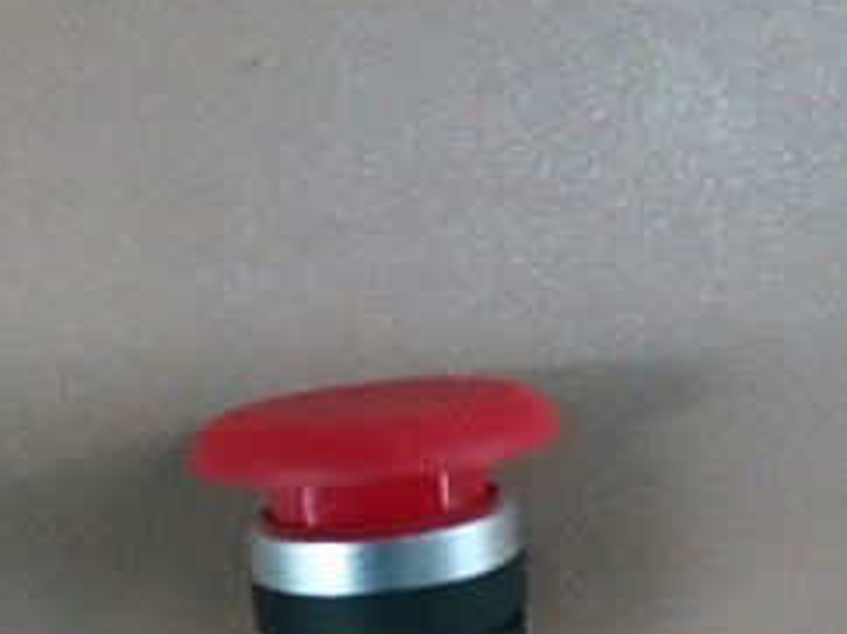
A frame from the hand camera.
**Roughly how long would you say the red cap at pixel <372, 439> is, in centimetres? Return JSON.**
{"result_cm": 3.9}

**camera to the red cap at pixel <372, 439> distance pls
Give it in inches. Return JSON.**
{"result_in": 5.7}

